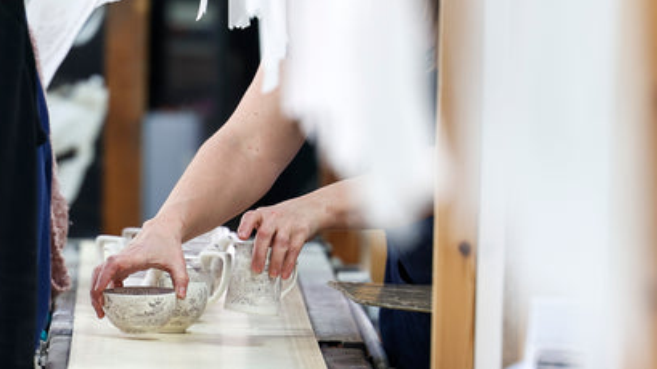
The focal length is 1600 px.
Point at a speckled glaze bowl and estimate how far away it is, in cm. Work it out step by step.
Position in the image: (138, 308)
Edges: (105, 308), (174, 307)
Span in pixels = √((174 − 105)² + (308 − 307)²) = 69 px
Physical span ≈ 8.0 cm
Distance = focal length × physical span ÷ span in pixels = 1600 × 8.0 ÷ 69 = 185.5 cm
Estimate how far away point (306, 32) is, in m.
1.910
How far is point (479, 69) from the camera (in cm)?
155.5
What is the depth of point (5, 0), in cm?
152.7
